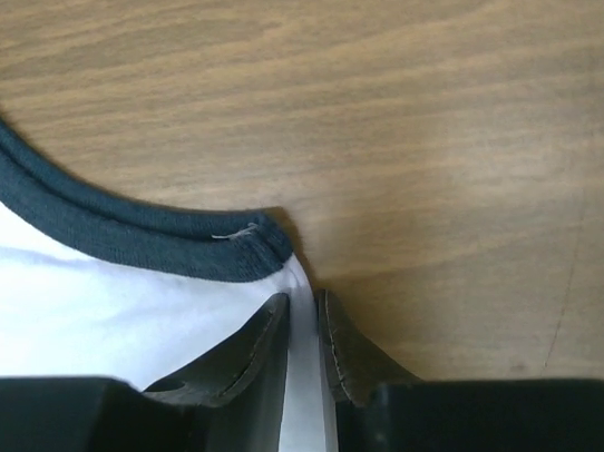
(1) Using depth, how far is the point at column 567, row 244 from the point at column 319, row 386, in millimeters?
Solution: 93 millimetres.
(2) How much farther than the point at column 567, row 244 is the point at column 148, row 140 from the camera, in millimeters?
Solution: 23 millimetres.
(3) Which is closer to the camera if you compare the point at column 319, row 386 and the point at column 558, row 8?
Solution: The point at column 558, row 8.
